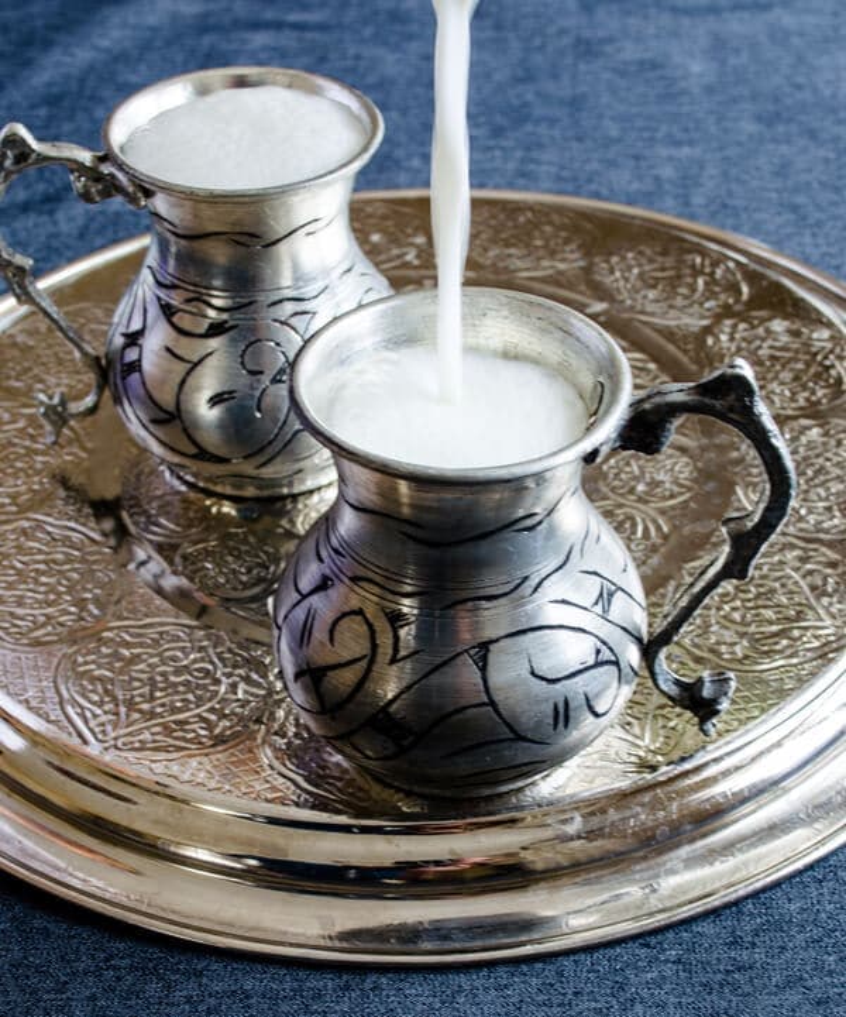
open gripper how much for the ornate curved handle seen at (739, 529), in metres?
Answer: 0.038 m
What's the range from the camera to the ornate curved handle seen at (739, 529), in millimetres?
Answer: 484 mm
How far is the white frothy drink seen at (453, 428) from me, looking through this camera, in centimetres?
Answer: 47.3 cm
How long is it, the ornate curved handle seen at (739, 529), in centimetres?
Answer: 7.5 cm
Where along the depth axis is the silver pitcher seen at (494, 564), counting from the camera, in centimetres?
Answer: 46.5 cm
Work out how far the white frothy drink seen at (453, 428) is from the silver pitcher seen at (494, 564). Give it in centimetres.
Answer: 3.1 cm
